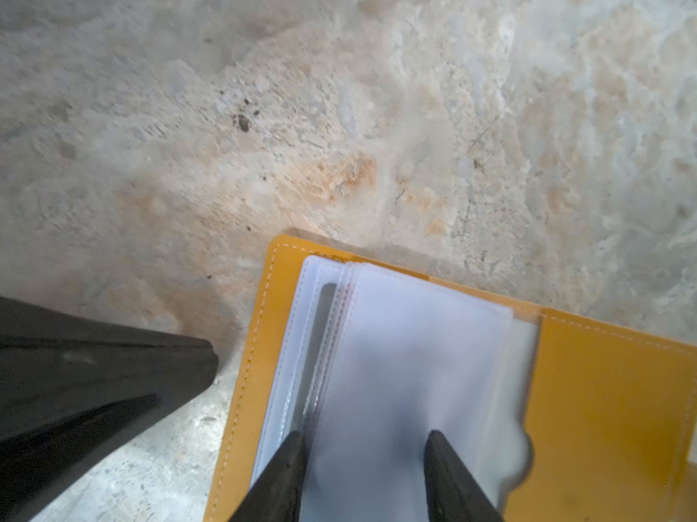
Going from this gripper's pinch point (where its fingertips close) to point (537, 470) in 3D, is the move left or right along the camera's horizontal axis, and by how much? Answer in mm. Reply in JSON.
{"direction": "right", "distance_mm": 64}

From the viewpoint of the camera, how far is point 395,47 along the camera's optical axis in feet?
0.38

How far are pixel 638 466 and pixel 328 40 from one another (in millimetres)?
183

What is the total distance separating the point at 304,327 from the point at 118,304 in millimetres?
67

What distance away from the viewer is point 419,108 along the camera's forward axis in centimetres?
11.5

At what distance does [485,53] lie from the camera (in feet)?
0.39

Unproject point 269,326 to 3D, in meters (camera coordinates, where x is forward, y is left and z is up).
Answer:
(0.104, 0.028, -0.022)

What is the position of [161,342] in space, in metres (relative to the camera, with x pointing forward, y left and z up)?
(0.085, 0.053, -0.022)

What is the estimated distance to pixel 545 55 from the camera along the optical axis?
11.9 centimetres

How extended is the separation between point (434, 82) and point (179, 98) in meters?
0.09

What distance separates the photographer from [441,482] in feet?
0.23

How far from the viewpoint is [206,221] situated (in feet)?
0.36

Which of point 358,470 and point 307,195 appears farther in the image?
point 307,195

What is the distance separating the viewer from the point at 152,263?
10.7cm

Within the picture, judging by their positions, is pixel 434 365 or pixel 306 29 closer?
pixel 434 365

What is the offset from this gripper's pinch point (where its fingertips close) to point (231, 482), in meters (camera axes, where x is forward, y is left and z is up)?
(0.011, 0.044, -0.017)

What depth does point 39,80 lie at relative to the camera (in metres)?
0.11

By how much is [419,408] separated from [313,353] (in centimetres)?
3.8

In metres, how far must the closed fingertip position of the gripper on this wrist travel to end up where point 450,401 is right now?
0.03

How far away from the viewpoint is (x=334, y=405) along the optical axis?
0.09 meters

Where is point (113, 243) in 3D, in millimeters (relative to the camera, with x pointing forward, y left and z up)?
(107, 82, 5)

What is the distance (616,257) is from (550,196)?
0.119 feet

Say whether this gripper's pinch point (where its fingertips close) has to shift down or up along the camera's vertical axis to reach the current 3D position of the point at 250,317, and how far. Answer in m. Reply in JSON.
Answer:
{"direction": "up", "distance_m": 0.037}

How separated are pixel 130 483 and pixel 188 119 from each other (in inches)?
4.81

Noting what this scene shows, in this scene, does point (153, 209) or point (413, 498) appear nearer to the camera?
point (413, 498)
